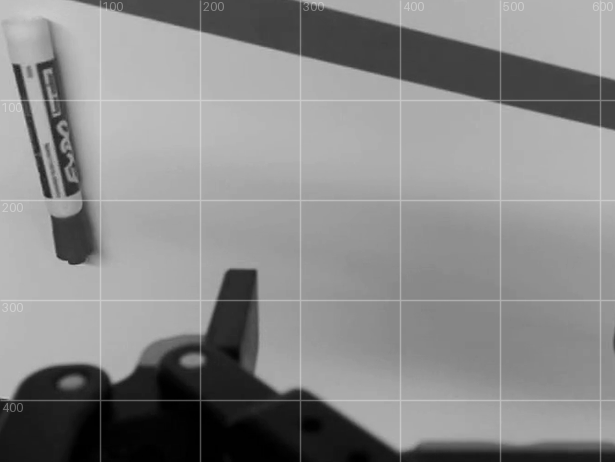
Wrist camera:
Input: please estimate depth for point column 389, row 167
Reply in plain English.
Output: The camera's distance to point column 389, row 167 comes out to 35.2 cm.
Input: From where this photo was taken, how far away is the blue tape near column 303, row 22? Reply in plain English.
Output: The blue tape near column 303, row 22 sits 31.5 cm from the camera.
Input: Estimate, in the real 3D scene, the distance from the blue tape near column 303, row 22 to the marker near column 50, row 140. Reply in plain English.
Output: From the blue tape near column 303, row 22 to the marker near column 50, row 140 it is 13.4 cm.
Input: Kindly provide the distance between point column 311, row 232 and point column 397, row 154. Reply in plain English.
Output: A string stretched from point column 311, row 232 to point column 397, row 154 would measure 6.3 cm.
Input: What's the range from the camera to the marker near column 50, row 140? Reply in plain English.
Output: In this image, the depth of the marker near column 50, row 140 is roughly 32.5 cm.
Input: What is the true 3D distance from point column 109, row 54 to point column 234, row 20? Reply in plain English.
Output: The vector from point column 109, row 54 to point column 234, row 20 has a length of 6.2 cm.
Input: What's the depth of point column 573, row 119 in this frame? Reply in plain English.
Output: Measured from the camera, point column 573, row 119 is 34.2 cm away.
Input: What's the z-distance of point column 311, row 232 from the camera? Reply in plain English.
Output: Point column 311, row 232 has a depth from the camera of 36.9 cm.
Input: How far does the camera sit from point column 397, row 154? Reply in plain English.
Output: The camera is separated from point column 397, row 154 by 34.9 cm.
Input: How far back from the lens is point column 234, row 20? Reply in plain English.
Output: The image puts point column 234, row 20 at a depth of 31.4 cm.
